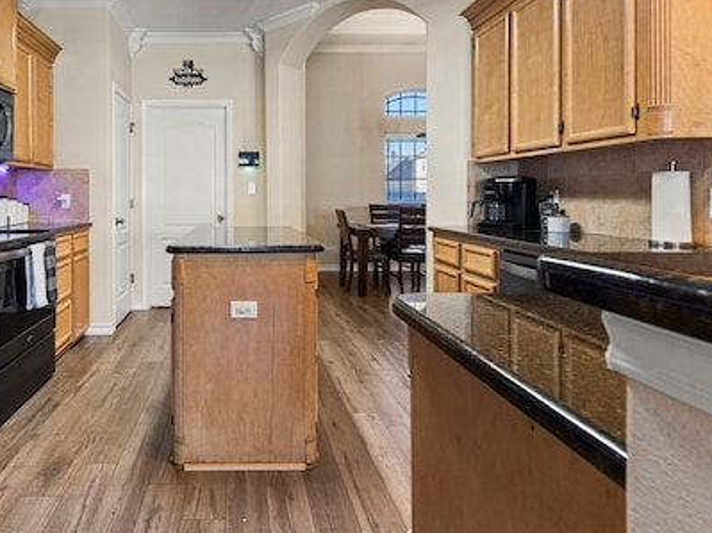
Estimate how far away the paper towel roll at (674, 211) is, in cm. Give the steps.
Edge pixels: (671, 169), (671, 244)
Actual size ≈ 30.8 cm
Size in the image = 244 − 169 = 75 px
Focal length ≈ 540 px
Depth = focal length × actual size ÷ size in the image = 540 × 30.8 ÷ 75 = 221.8 cm
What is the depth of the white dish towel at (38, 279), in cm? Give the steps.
Edge pixels: (35, 244), (38, 308)
Actual size ≈ 35.6 cm
Size in the image = √((38 − 35)² + (308 − 244)²) = 64 px
Depth = focal length × actual size ÷ size in the image = 540 × 35.6 ÷ 64 = 300.4 cm
